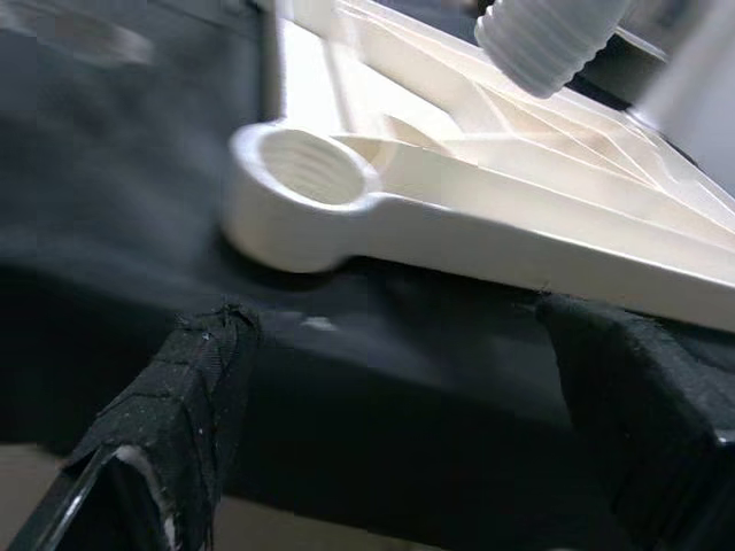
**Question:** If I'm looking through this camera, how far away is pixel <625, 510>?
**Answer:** approx. 0.072 metres

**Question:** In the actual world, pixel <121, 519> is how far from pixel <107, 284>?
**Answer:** approx. 0.103 metres

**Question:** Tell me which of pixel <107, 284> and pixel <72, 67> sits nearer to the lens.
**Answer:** pixel <107, 284>

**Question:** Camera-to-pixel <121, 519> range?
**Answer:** approx. 0.059 metres

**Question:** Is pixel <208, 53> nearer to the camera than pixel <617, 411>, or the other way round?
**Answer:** pixel <617, 411>

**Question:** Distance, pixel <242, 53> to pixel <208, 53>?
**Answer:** approx. 0.029 metres

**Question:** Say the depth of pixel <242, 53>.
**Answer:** approx. 0.333 metres

